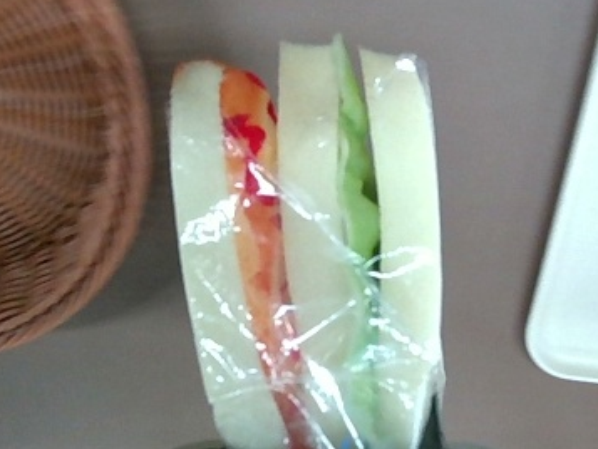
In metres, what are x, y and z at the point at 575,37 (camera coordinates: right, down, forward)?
(0.151, -0.103, 0.336)

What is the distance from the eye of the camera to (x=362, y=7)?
1.144 feet

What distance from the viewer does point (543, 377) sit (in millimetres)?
420

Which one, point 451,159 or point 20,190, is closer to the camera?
point 451,159

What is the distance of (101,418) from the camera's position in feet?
1.58

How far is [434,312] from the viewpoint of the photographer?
0.11 meters

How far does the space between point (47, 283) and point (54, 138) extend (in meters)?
0.08

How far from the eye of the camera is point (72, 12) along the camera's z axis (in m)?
0.36

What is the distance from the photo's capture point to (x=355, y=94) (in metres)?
0.12

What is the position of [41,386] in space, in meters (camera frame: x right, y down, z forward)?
(-0.173, 0.110, 0.477)

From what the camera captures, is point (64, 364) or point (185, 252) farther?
point (64, 364)

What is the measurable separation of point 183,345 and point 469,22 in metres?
0.28

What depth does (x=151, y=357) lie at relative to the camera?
1.493 feet

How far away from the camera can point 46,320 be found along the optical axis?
385 mm

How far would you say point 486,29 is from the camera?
1.123 ft

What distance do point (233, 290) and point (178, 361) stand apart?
353mm

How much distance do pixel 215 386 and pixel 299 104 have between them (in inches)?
2.04

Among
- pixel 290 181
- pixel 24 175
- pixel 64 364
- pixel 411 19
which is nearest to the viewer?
pixel 290 181

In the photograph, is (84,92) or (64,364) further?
(64,364)

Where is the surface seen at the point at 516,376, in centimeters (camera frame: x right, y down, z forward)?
(14.6, 10.2, 42.2)

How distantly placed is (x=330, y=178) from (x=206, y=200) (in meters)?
0.02

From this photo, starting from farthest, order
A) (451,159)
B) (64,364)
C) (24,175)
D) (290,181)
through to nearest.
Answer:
(64,364), (24,175), (451,159), (290,181)

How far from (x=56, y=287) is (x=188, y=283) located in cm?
29.1
